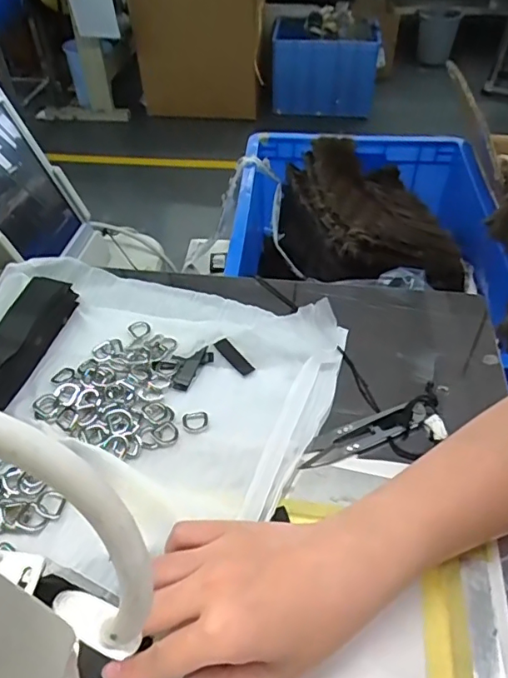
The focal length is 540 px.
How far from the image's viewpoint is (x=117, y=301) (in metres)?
0.496

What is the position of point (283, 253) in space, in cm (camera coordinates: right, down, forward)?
(4.9, -14.1, 88.4)

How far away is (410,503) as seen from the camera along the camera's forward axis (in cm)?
29.6

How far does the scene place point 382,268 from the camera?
713mm

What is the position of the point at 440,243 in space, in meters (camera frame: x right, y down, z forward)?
(0.283, -0.144, 0.812)

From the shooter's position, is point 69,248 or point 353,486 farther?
point 69,248

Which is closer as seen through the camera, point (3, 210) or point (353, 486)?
point (353, 486)

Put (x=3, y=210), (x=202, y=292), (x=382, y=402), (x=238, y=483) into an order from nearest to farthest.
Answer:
1. (x=238, y=483)
2. (x=382, y=402)
3. (x=202, y=292)
4. (x=3, y=210)

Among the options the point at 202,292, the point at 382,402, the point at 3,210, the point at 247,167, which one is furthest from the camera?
the point at 247,167

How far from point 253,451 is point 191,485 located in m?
0.052

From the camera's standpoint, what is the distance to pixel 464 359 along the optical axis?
44.6 cm

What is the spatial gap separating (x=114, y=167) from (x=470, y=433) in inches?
93.94

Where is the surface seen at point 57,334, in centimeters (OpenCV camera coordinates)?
(-17.2, -0.4, 47.0)

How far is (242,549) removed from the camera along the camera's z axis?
0.277 metres

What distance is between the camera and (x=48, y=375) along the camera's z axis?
0.437m

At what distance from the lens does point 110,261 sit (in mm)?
735

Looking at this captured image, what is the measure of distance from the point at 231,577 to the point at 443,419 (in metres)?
0.211

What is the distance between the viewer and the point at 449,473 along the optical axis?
310mm

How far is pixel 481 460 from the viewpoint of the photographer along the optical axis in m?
0.310

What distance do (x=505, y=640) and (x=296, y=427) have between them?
0.178 metres

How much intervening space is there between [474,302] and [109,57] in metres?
2.570

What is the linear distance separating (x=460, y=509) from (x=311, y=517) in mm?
97

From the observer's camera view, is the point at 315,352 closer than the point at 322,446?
No
